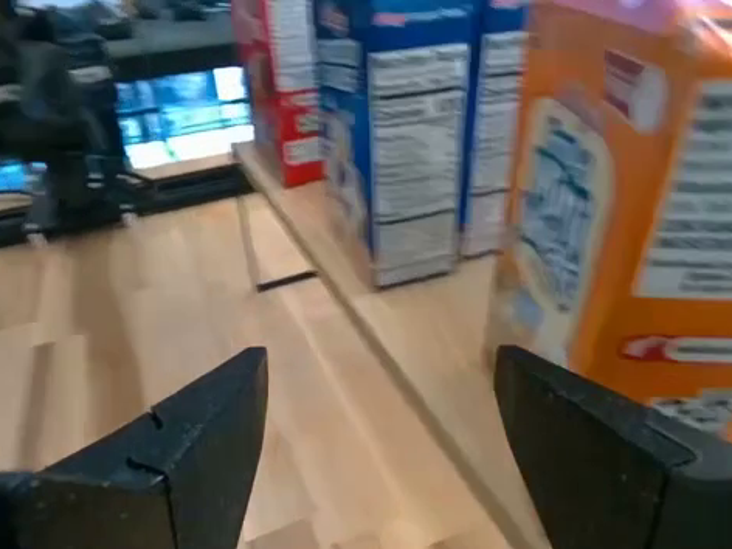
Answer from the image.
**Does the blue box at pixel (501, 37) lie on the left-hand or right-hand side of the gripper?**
Right.

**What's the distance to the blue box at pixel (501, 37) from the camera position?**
Roughly 7.3 inches from the viewpoint.

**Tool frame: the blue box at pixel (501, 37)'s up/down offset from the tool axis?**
Moving 2.9 inches up aligns it.

